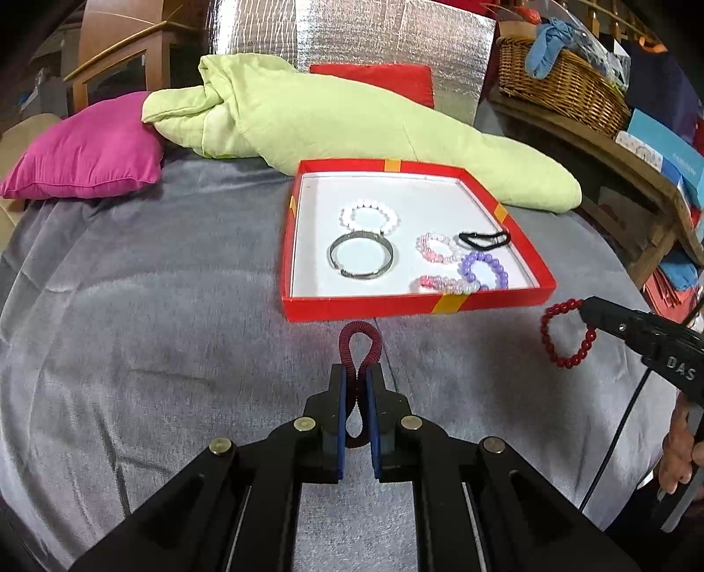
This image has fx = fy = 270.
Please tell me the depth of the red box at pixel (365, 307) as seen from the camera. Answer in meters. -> 0.208 m.
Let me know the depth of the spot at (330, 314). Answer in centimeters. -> 20.9 cm.
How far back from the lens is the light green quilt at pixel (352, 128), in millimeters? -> 334 mm.
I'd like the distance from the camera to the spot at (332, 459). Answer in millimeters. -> 68 mm.
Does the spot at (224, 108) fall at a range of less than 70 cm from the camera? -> Yes.
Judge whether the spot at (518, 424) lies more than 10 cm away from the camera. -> Yes.
